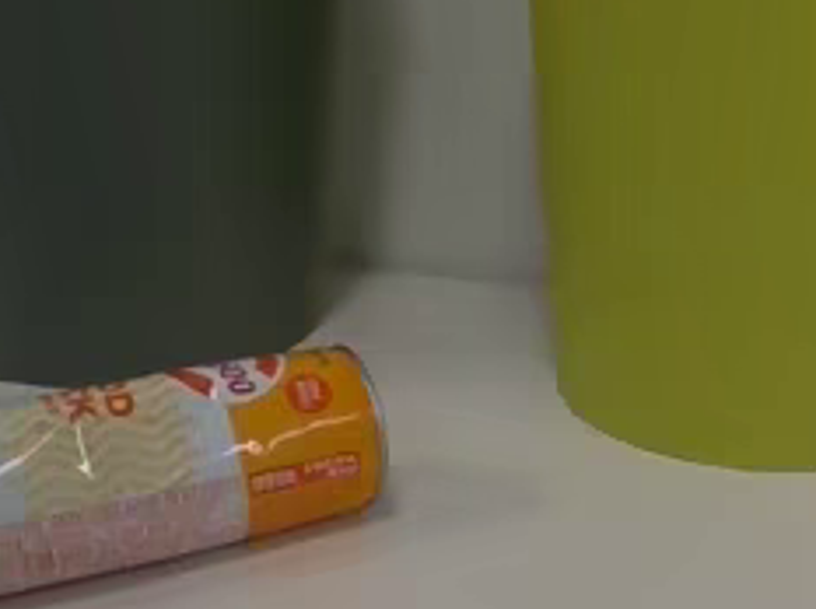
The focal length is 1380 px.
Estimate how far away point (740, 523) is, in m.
0.45
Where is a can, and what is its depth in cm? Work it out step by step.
Position in the image: (75, 484)
Edges: (122, 383), (159, 558)
Size in pixels = √((159 − 122)² + (558 − 383)²) = 179 px
Actual size ≈ 5.1 cm
Depth = focal length × actual size ÷ size in pixels = 1380 × 5.1 ÷ 179 = 39.3 cm
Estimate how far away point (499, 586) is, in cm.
40.4
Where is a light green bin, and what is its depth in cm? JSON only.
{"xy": [786, 78], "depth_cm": 41.6}
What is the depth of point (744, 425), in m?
0.47
